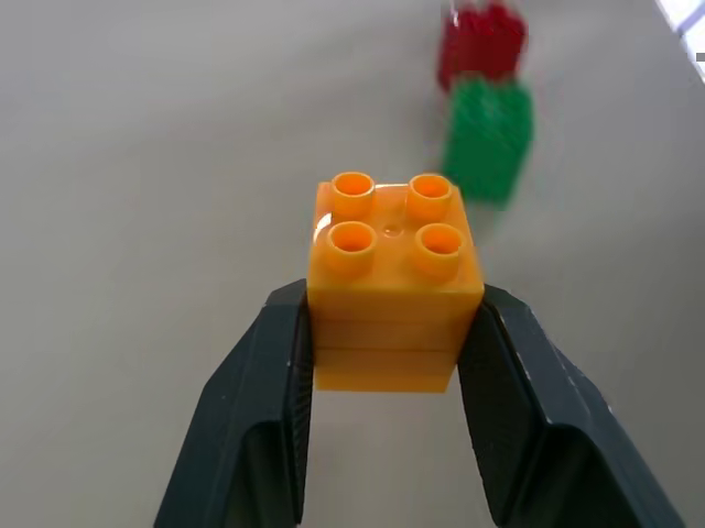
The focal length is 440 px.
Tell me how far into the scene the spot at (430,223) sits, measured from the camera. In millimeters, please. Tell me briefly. About 82 mm.
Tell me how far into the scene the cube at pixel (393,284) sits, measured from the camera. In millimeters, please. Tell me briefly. About 80 mm.
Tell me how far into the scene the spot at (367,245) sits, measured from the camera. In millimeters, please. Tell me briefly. About 83 mm.
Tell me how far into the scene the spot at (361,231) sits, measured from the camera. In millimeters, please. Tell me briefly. About 83 mm.
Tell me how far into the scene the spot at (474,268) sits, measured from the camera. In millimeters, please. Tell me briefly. About 83 mm.
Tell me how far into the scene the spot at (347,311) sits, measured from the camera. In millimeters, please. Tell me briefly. About 83 mm.
